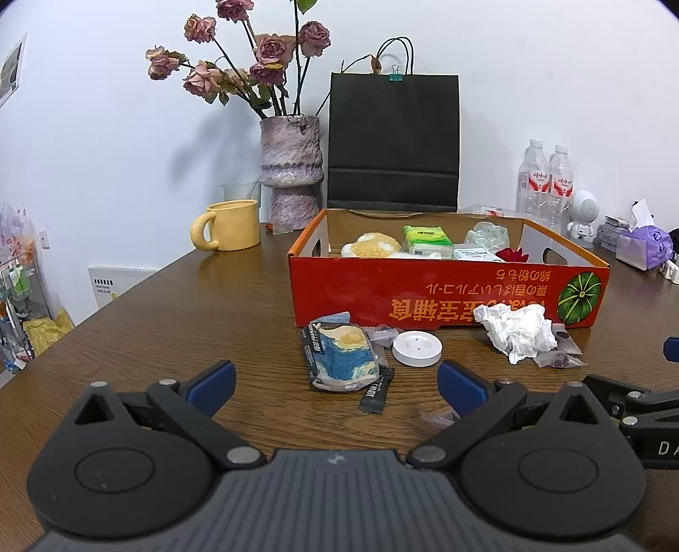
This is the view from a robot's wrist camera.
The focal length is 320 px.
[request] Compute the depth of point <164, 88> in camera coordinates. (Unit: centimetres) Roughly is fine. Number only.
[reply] 68
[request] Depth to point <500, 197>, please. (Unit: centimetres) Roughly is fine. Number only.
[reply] 66
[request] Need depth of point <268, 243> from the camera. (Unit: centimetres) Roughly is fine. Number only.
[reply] 58
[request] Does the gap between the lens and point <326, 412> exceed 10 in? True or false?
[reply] false
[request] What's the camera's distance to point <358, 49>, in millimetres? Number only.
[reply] 581
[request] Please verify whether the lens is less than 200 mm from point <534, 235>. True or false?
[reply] false
